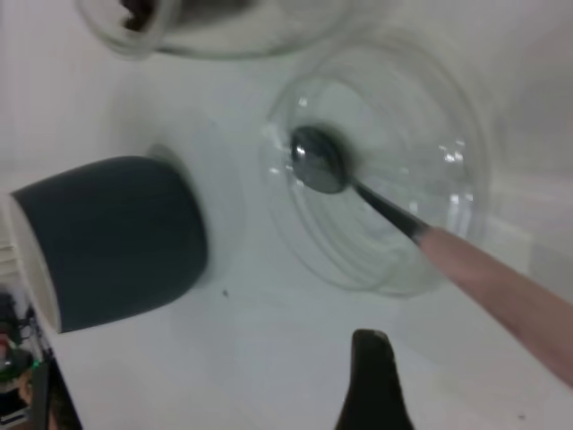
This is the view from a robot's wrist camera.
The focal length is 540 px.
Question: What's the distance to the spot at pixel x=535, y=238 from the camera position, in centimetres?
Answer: Somewhere near 15.5 cm.

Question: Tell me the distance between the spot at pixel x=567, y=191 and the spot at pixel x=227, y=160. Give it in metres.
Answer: Around 0.167 m.

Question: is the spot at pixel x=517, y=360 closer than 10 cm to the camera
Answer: No.

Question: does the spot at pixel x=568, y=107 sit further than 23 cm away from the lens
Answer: No.

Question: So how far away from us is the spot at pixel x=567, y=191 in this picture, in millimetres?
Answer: The camera is 144 mm from the spot at pixel x=567, y=191.

